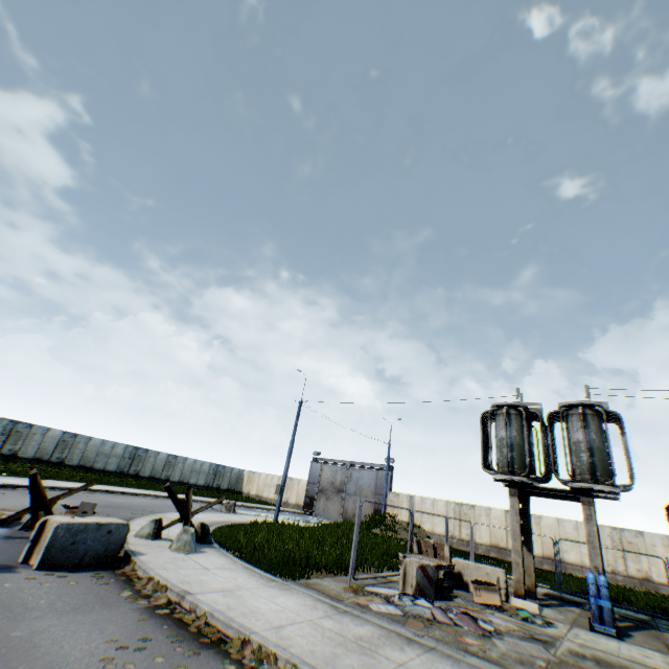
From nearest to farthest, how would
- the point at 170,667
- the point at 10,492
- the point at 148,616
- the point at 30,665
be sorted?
the point at 30,665, the point at 170,667, the point at 148,616, the point at 10,492

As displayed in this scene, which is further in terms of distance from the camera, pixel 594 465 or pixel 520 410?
pixel 520 410

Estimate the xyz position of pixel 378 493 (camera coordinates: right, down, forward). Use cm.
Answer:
(465, 1669, 3503)

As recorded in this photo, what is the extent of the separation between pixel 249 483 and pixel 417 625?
44.1 metres

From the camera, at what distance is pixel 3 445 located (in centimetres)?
2898

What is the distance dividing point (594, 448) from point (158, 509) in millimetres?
21067

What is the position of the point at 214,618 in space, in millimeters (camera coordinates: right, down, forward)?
(-2027, 4806, 5664)

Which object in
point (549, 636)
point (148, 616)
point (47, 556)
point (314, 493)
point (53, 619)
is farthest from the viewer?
point (314, 493)

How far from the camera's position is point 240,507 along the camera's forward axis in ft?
101

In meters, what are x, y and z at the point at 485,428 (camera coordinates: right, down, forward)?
(6.57, 4.07, 14.55)

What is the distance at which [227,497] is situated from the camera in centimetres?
3716

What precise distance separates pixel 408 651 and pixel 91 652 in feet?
15.4

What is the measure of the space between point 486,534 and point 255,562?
84.0ft

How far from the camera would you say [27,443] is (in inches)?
1190

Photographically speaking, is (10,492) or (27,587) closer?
(27,587)

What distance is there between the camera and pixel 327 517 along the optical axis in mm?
37344

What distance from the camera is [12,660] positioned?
3842mm

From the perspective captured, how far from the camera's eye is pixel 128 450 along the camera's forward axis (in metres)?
36.5

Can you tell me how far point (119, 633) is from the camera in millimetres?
4852

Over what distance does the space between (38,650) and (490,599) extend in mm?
10803

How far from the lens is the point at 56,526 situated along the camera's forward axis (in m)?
6.99

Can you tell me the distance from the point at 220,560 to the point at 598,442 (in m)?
12.6
